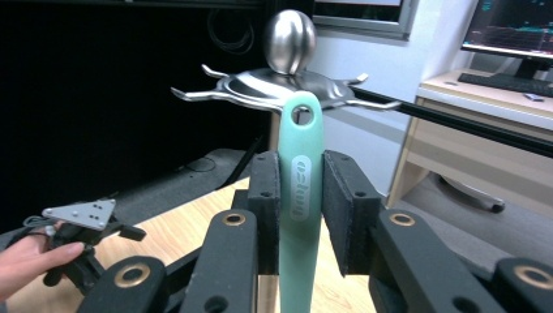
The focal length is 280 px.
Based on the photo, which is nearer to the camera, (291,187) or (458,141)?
(291,187)

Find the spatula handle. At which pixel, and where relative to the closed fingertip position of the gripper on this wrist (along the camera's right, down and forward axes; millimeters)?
(300, 196), offset (0, 8, -6)

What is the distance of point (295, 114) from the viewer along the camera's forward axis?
4.07 inches

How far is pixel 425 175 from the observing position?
1939 mm

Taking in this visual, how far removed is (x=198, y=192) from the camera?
176.2 centimetres

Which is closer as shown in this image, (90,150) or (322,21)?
(90,150)

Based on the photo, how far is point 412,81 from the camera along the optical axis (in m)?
1.34

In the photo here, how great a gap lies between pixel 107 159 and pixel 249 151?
0.77 metres

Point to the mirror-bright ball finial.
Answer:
(290,41)

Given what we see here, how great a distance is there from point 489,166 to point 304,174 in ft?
4.83

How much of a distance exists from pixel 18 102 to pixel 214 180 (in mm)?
1047

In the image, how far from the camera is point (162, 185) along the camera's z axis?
5.914 ft

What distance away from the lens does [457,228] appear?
1.52m

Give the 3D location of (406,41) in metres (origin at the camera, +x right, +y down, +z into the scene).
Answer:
(0.601, -0.532, 1.301)

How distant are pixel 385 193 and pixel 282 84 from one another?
5.343ft

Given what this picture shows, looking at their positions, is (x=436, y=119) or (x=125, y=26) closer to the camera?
(x=436, y=119)

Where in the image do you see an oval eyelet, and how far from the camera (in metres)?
[300, 114], 0.105 metres

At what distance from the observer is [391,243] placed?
0.203 ft

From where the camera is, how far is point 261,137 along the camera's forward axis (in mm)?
1724

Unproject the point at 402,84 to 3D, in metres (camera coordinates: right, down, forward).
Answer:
(0.615, -0.351, 1.376)
